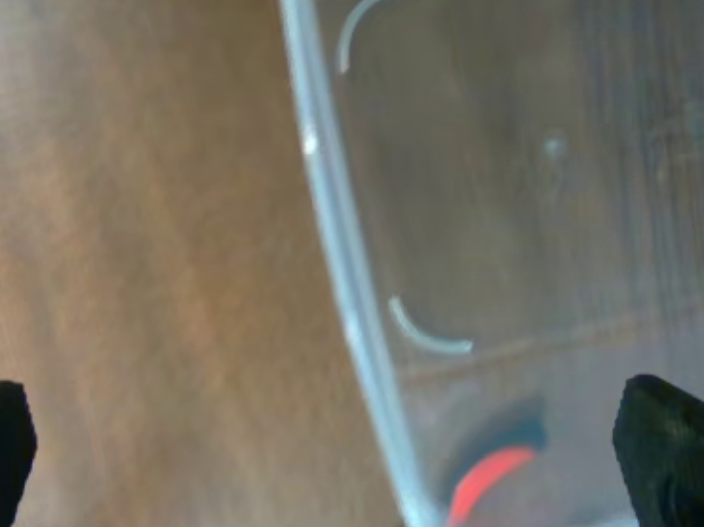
Is the container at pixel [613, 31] on the gripper's right or left side? right
How far forward must the end effector still travel before its fingertips draw even with the container (cm)? No need to be exact. approximately 18 cm
Would the jaws have to travel up or down in the wrist-cam image to be aimed directly at the container? up
